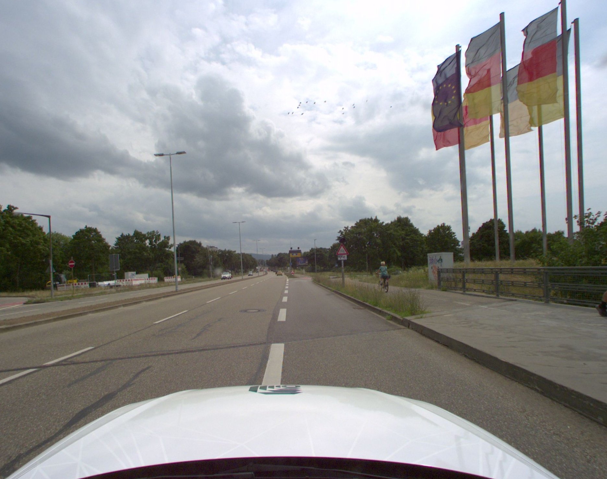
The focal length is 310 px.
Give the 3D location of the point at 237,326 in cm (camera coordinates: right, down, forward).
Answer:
(-181, 232, 812)

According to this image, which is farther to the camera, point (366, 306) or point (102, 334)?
point (366, 306)

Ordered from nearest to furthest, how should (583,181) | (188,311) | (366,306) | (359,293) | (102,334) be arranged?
(102,334) → (188,311) → (366,306) → (359,293) → (583,181)

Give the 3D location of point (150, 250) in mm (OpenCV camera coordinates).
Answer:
(-33552, 2380, 65476)

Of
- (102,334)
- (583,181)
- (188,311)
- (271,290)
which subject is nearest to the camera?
(102,334)

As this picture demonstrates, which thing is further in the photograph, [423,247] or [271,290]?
[423,247]

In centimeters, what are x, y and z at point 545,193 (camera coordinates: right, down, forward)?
(2123, -385, 3098)

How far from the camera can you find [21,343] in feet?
20.7

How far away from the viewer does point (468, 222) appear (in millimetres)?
28704

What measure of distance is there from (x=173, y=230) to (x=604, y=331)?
22.3 meters

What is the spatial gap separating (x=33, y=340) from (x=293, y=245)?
61546 millimetres

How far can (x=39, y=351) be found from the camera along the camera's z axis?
219 inches

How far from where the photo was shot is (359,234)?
68.0 meters

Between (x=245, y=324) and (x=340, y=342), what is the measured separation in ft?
10.5

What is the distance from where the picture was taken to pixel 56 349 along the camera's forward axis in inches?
226

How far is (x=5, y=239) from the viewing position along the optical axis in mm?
40446

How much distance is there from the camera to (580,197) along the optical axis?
1083 inches

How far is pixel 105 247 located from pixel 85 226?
20.0ft

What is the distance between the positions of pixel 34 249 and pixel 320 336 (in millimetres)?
53649

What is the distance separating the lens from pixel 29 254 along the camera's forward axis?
141ft

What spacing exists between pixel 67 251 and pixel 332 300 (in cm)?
7223

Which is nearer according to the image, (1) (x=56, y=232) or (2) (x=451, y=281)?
(2) (x=451, y=281)

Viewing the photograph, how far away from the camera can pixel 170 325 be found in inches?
335
